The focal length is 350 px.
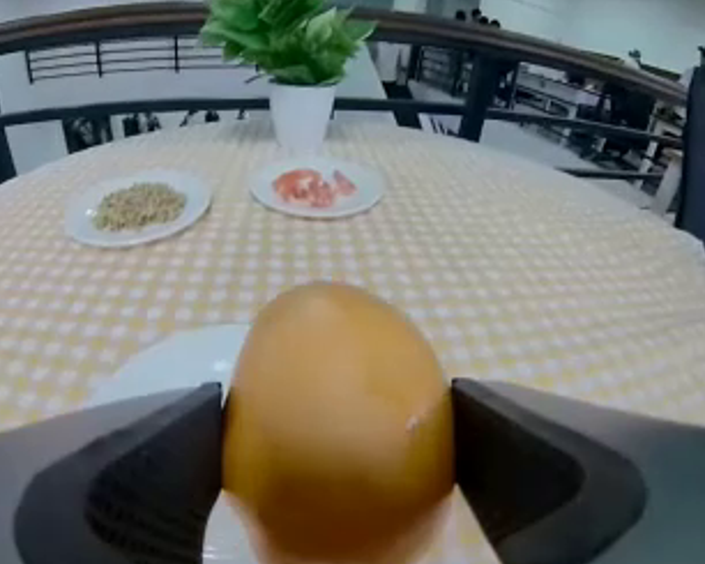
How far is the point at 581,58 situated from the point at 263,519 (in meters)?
1.29

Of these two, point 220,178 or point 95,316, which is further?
point 220,178

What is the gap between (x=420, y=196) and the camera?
0.42 meters

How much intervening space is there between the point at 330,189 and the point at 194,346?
0.834 feet

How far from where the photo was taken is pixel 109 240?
276 mm

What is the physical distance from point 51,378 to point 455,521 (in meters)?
0.24

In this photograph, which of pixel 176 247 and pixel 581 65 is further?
pixel 581 65

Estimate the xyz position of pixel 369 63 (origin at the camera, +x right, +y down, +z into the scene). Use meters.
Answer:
(0.293, -3.248, 4.515)

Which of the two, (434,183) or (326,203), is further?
(434,183)

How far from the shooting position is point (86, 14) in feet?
1.64

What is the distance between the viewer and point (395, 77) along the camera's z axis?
627.3 cm

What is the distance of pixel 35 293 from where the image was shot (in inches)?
8.71

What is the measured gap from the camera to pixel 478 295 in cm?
28.6

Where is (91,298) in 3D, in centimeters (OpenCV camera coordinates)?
(-20.0, 2.0, 23.1)

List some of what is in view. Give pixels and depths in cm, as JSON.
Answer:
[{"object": "white plate", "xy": [160, 367], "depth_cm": 19.4}, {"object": "orange-brown egg-shaped food", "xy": [337, 417], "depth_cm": 7.6}]

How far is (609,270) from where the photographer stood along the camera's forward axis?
334 mm

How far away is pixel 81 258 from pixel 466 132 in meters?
0.99

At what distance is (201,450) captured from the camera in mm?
82
